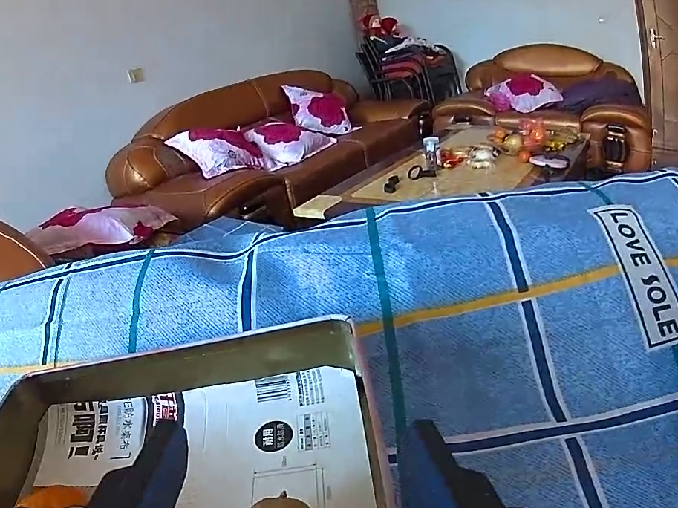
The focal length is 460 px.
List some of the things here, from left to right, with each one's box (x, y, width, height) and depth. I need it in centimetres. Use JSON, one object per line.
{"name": "pink floral pillow", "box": [27, 205, 149, 50], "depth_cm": 134.5}
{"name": "brown leather sofa", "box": [106, 71, 325, 158], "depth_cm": 221.7}
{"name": "pink floral pillow", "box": [166, 128, 102, 51], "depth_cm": 211.6}
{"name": "pink floral pillow", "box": [244, 120, 92, 50], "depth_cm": 232.8}
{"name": "pink floral pillow", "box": [281, 86, 73, 49], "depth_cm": 279.8}
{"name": "coffee table", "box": [293, 125, 295, 96], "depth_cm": 153.8}
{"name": "brown leather sofa", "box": [433, 44, 220, 128], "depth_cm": 211.5}
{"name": "pink floral pillow", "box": [486, 74, 77, 40], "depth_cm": 258.4}

